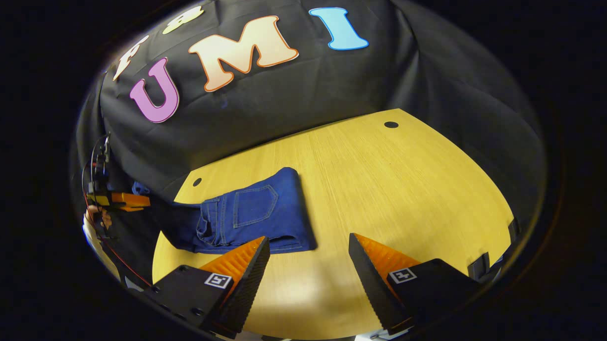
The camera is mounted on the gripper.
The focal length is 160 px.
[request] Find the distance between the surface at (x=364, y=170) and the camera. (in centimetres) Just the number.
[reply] 41
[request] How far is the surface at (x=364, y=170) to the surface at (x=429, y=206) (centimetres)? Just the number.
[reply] 20
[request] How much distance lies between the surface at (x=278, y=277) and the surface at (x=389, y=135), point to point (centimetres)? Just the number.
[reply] 57
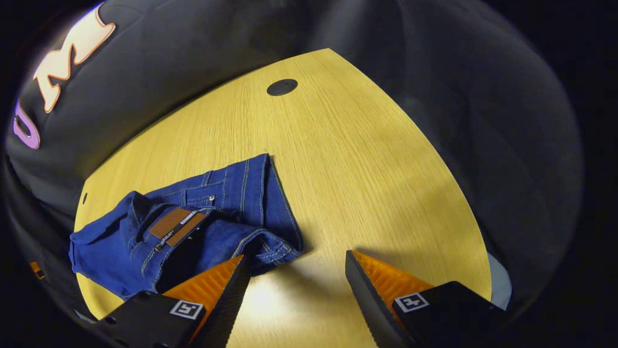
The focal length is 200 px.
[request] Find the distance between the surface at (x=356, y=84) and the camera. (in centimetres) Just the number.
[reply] 28
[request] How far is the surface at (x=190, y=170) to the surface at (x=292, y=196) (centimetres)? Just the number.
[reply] 18
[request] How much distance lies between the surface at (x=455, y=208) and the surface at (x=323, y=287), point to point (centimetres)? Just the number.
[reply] 15
